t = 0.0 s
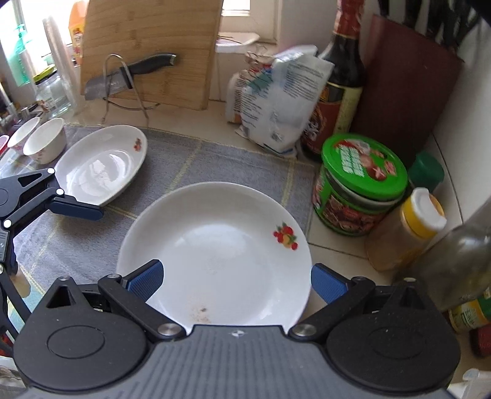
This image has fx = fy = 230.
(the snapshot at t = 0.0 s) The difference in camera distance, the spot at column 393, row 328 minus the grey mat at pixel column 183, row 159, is -0.28 m.
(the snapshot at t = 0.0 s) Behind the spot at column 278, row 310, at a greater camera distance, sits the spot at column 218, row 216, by 0.05 m.
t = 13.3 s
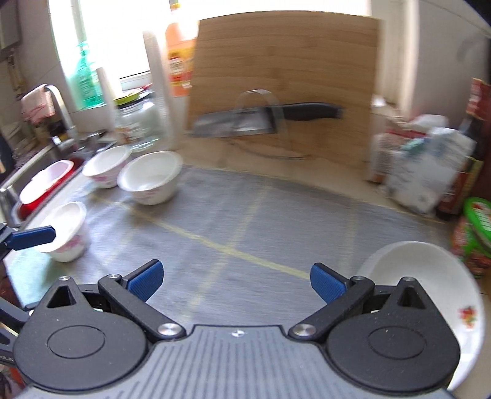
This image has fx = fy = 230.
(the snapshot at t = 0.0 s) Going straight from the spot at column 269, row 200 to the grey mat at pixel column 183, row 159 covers 0.17 m.
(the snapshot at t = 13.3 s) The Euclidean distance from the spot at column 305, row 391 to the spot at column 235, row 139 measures 0.40 m.
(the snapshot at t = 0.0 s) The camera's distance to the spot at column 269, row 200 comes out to 0.22 m.
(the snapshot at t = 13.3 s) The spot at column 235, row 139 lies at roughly 0.40 m from the camera.
